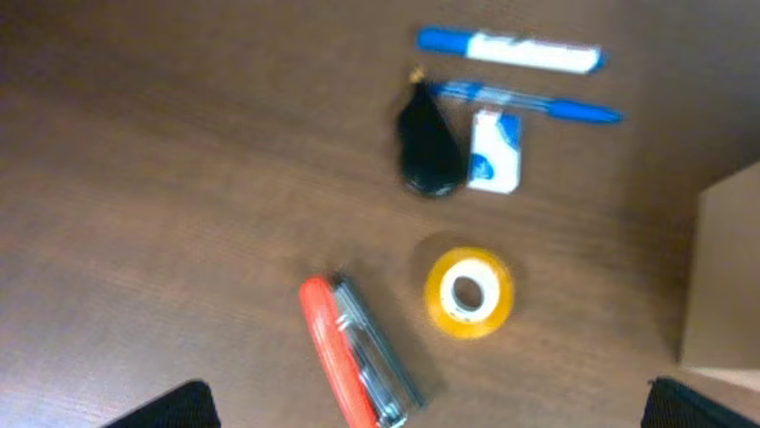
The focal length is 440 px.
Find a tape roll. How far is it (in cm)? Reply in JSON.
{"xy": [470, 263], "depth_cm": 27.9}
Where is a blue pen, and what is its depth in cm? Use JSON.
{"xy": [567, 109], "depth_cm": 32.1}
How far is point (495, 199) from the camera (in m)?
0.310
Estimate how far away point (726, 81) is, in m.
0.352
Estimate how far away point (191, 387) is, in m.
0.087
